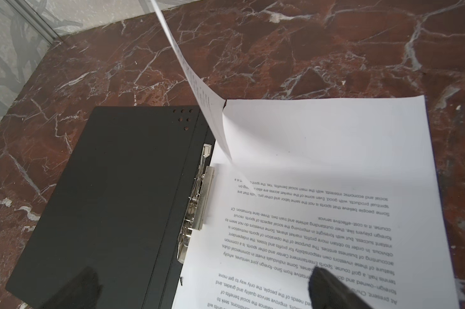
Input: For a person standing where the camera is and facing the same way, which hand, left or right, is farther from the paper at pixel (343, 211)?
[A] left
[B] right
Output: [A]
Input: Taking error as where the robot ended minus where it should be, in image x increasing rightward: if it should be at the black folder but ended at the metal clip, is the error negative or positive?
[A] negative
[B] positive
Output: [B]
Input: If sunlight bounced off a mirror at the black folder and landed on the metal clip, which way in the frame would the reflected light travel, right or left?
[A] right
[B] left
Output: [A]
Input: Turning the camera which way, right or left, would fail to move the paper at pixel (343, 211) toward the centre of the frame?
[A] right
[B] left
Output: [B]
